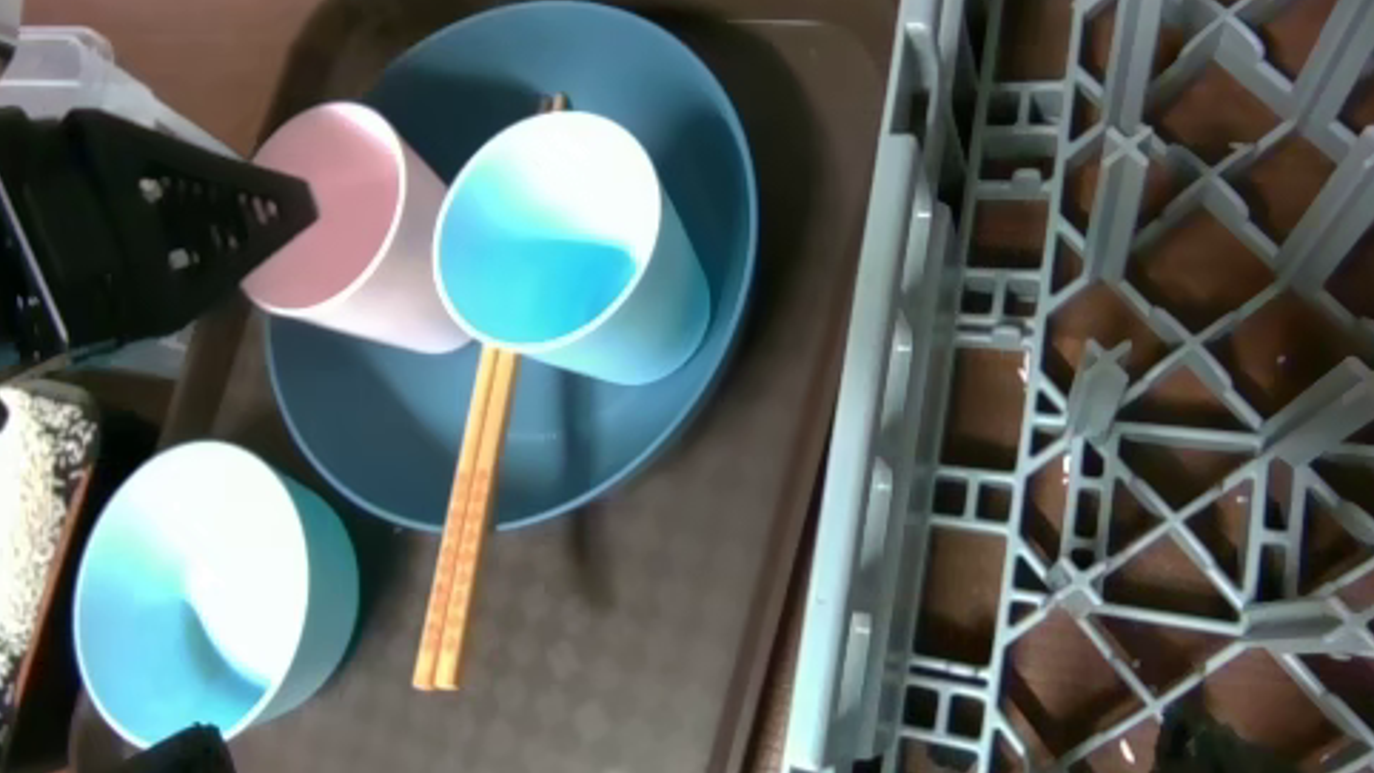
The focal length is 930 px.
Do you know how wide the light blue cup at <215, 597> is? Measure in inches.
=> About 4.8 inches.
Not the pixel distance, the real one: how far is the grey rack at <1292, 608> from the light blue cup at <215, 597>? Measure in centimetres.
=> About 40.3 centimetres.
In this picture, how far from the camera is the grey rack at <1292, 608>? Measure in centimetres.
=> About 24.3 centimetres.
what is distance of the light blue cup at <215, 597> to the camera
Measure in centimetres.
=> About 40.9 centimetres.
